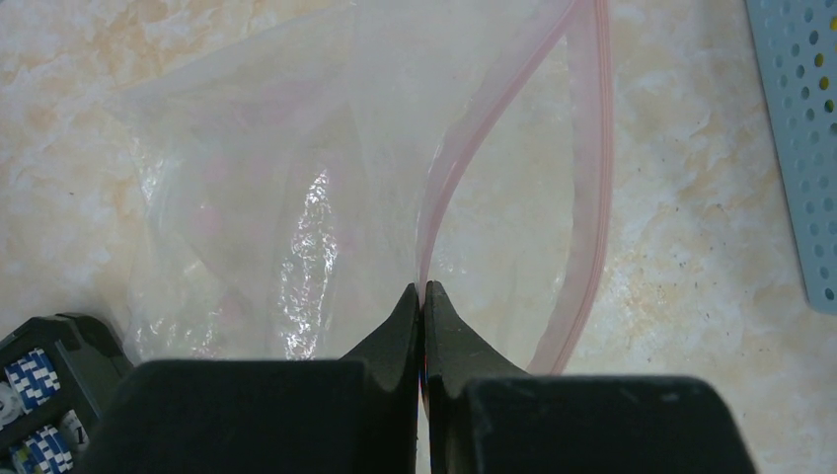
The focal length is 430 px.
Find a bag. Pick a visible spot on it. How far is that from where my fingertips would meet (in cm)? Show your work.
Where the fingertips would meet: at (425, 292), depth ≈ 14.9 cm
Bag: at (309, 135), depth ≈ 34.6 cm
Forward = object depth - fingertip depth = 34.6 - 14.9 = 19.7 cm
Right of the fingertips ≈ -9.4 cm
Down from the fingertips ≈ -10.2 cm
Distance = sqrt(forward^2 + right^2 + down^2) = sqrt(19.7^2 + (-9.4)^2 + (-10.2)^2) = 24.1 cm
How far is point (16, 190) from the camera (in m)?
0.372
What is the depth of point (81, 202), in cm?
36.5
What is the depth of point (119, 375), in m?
0.329
